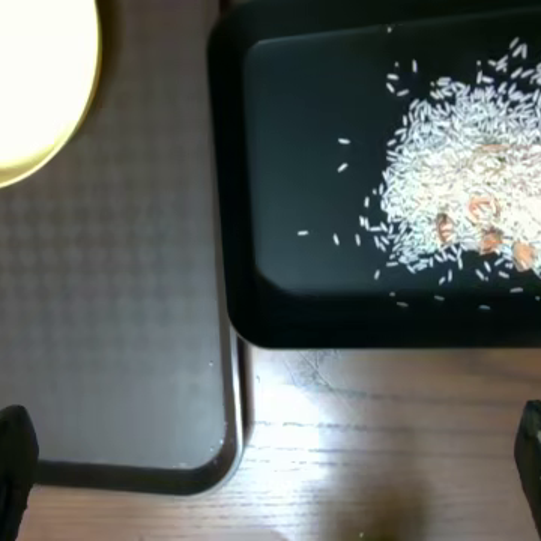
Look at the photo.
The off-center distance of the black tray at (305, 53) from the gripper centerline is 2.1 centimeters to the right.
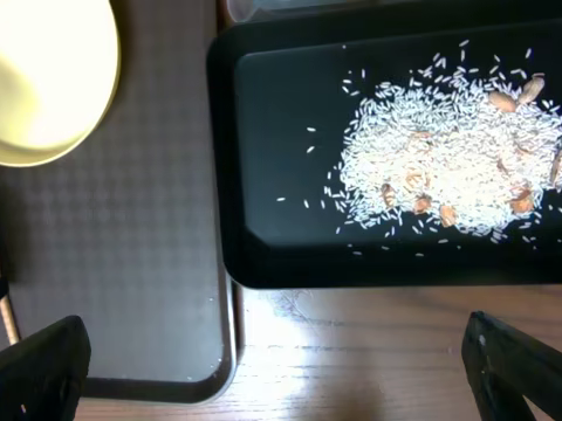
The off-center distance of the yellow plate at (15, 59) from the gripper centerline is 21.4 centimeters to the left.
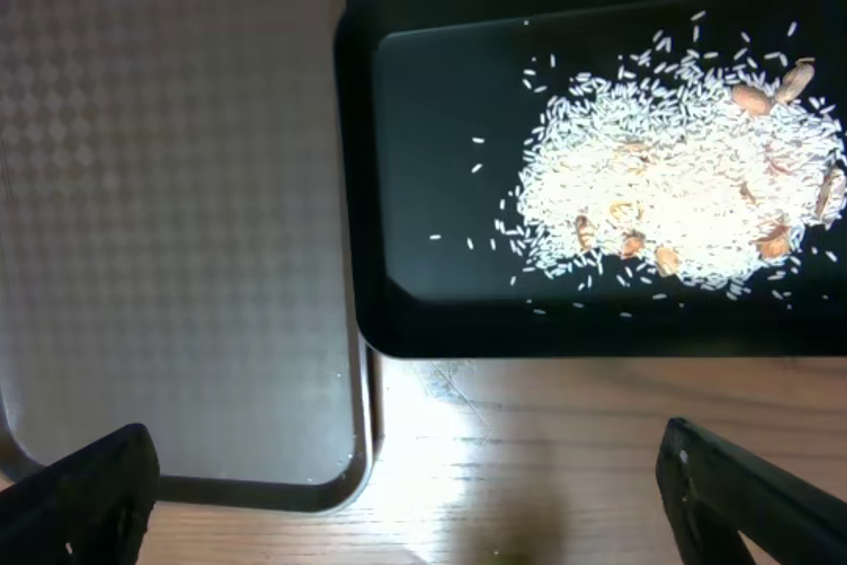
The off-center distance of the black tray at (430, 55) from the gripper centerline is 1.7 centimeters to the right.
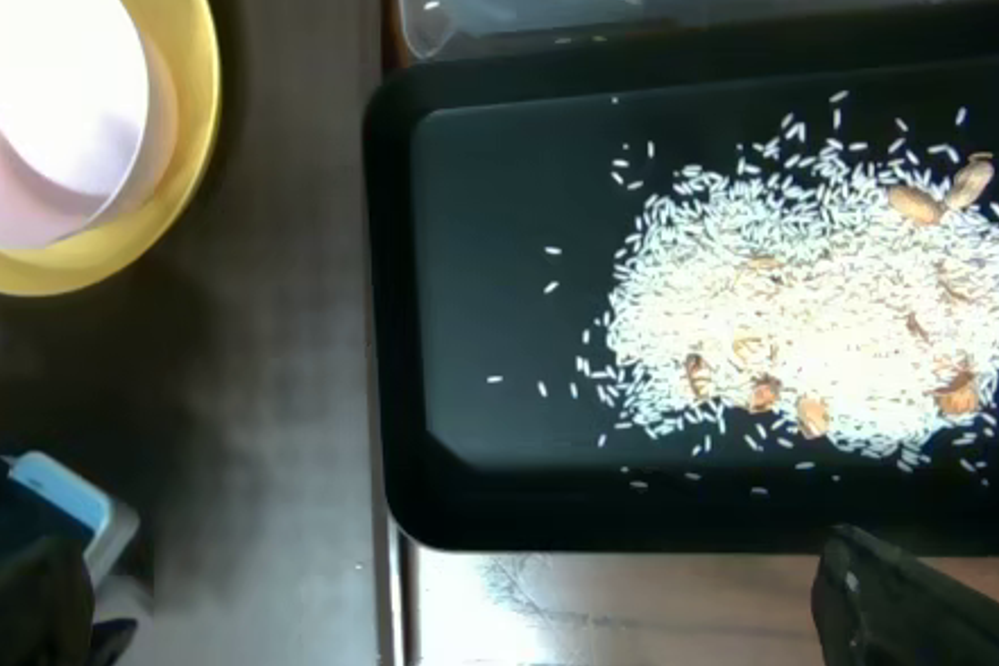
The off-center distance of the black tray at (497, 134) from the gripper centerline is 2.3 centimeters to the right.
